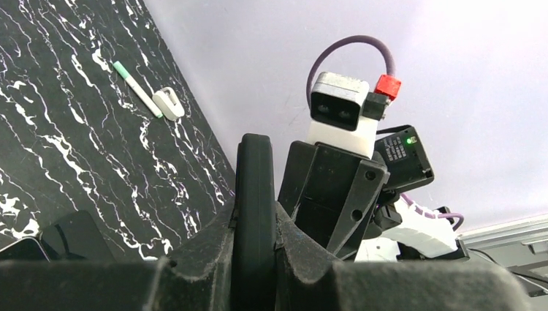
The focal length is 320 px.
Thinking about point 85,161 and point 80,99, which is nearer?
point 85,161

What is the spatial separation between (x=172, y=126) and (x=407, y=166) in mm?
472

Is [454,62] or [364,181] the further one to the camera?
[454,62]

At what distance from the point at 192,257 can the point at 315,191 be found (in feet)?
0.649

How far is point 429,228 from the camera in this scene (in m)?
0.475

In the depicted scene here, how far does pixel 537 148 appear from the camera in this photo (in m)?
0.704

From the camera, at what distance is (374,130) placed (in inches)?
10.42

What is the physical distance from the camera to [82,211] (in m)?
0.386

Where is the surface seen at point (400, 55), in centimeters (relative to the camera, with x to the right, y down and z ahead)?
(26.8, -21.1, 68.5)

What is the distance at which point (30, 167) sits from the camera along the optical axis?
0.352m

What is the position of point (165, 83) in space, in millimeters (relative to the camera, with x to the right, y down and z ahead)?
(-233, -153, 671)

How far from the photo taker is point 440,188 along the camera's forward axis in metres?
0.777

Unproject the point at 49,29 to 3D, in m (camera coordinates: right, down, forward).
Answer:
(-0.327, -0.183, 0.446)

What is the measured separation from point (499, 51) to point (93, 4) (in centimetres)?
77.5

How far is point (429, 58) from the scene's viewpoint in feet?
2.220

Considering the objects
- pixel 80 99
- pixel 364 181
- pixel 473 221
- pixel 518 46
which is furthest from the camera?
pixel 473 221

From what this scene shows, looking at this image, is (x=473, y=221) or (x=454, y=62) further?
(x=473, y=221)

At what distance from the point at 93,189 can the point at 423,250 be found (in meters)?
0.507

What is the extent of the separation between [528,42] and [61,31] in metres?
0.827

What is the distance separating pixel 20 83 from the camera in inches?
14.86

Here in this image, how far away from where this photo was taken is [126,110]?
531 mm

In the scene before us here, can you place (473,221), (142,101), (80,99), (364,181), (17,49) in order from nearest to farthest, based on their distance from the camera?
(364,181)
(17,49)
(80,99)
(142,101)
(473,221)

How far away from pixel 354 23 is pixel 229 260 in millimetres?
695
